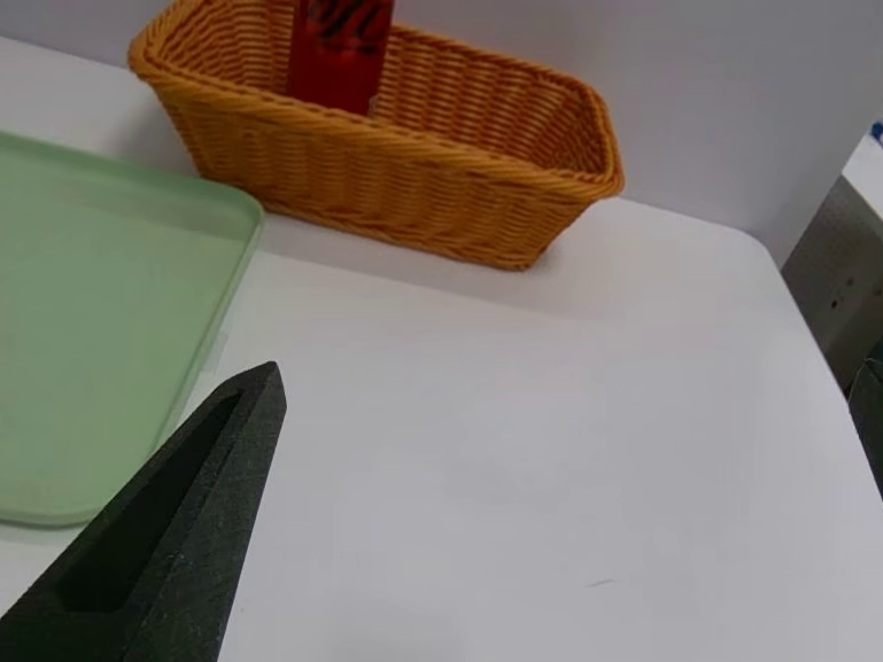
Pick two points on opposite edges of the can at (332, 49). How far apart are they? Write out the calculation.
Real size ≈ 5.5 cm
Endpoints: (290, 42), (384, 59)
Apparent size = sqrt((384 - 290)^2 + (59 - 42)^2) = 96 px
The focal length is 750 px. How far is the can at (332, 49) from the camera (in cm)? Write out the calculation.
Depth = focal length * real size / apparent size = 750 * 5.5 / 96 = 43.0 cm
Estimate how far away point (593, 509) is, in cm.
37.1
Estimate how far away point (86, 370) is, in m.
0.34
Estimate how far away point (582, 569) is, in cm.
34.2
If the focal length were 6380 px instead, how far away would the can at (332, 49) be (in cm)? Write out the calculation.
Depth = focal length * real size / apparent size = 6380 * 5.5 / 96 = 365.5 cm
